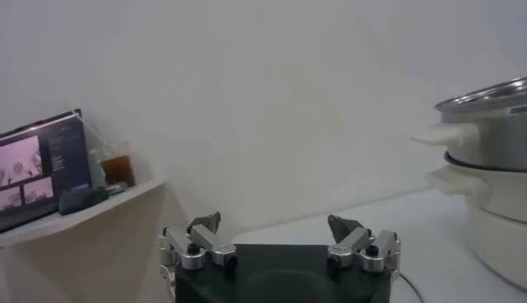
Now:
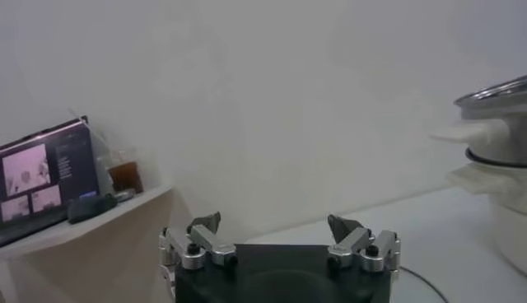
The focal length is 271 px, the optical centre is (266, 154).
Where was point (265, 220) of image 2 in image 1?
[255, 216]
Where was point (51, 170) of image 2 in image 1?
[44, 161]
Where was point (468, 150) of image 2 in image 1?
[447, 152]
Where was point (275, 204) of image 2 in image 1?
[265, 201]
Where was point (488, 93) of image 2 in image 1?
[467, 98]
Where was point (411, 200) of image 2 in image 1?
[396, 200]
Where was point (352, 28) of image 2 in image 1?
[344, 30]
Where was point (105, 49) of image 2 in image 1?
[100, 43]
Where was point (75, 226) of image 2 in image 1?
[66, 217]
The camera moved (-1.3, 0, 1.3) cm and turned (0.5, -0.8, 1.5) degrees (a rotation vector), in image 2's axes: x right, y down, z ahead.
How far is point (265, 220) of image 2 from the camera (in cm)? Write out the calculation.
Same point in image 1: (255, 216)
Lens distortion: small
Without the rotation = (255, 216) rotated by (-0.5, 0.8, -1.5) degrees = (260, 219)
Disparity in x = 260 − 265 = -5 px, too small to triangulate
Estimated depth ≈ 70.1 cm
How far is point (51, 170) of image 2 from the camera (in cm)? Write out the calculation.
Same point in image 1: (44, 161)
Lens distortion: small
Without the rotation = (44, 161) rotated by (-0.5, 0.8, -1.5) degrees = (50, 169)
Disparity in x = 50 − 51 = -1 px, too small to triangulate
Estimated depth ≈ 76.4 cm
